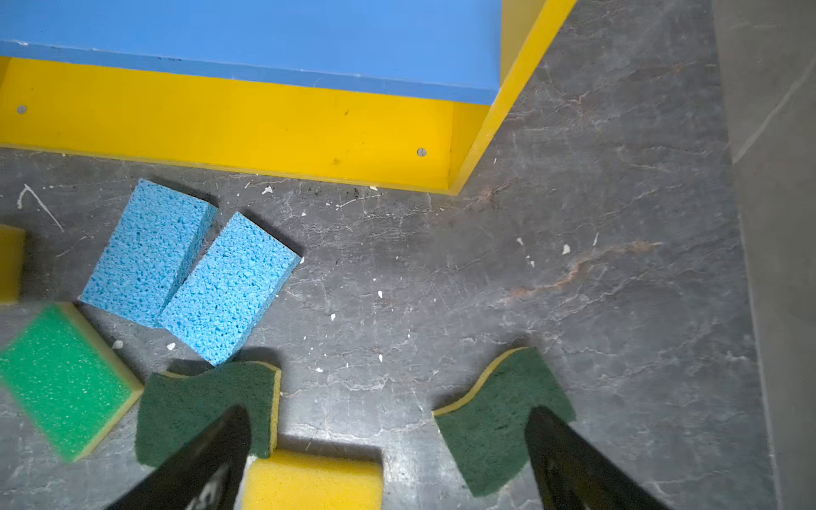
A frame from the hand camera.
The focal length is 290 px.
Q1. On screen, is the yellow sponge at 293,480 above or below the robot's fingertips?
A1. below

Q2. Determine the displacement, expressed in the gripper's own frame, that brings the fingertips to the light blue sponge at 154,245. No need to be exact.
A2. 22 cm to the left / 3 cm down / 19 cm forward

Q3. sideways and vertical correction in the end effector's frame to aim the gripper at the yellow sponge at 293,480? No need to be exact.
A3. 8 cm to the left / 17 cm down

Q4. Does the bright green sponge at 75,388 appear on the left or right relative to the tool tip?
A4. left

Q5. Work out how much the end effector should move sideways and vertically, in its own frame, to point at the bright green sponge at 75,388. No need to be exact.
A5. 27 cm to the left / 12 cm down

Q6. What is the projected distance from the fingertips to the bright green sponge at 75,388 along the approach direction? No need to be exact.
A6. roughly 11 cm

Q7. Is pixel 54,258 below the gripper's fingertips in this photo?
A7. no

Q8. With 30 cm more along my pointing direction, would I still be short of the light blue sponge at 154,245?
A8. no

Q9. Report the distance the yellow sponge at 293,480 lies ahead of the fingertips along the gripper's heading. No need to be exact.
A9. roughly 7 cm

